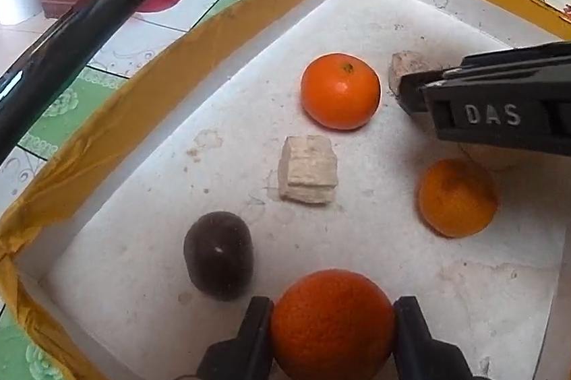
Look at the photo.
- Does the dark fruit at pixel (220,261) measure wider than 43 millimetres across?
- no
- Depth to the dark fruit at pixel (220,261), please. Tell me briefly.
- The dark fruit at pixel (220,261) appears at a camera distance of 122 millimetres.
